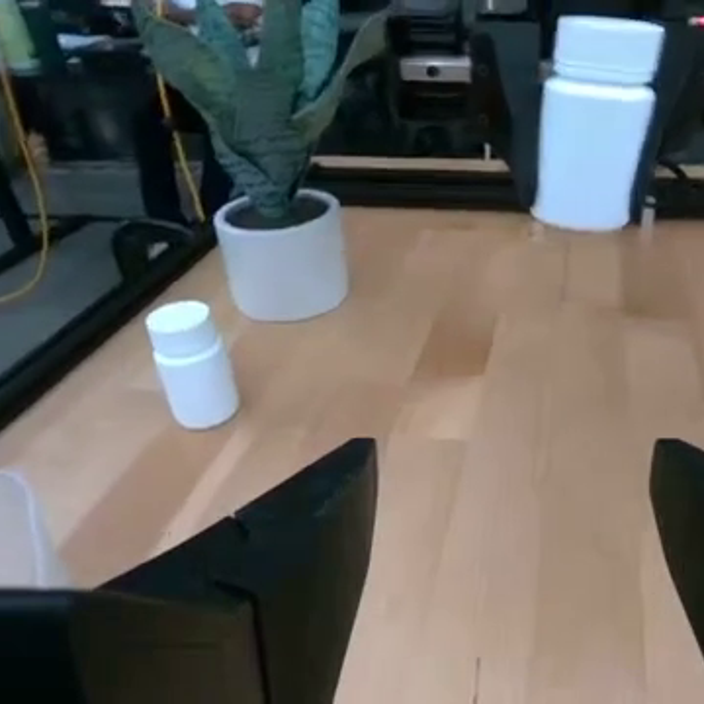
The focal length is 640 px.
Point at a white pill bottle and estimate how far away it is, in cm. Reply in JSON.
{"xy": [605, 55], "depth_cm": 20.8}
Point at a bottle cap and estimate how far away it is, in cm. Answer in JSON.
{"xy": [184, 335], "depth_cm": 34.8}
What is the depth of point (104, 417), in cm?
39.2
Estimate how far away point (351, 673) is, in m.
0.25
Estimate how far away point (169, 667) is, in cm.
4.5
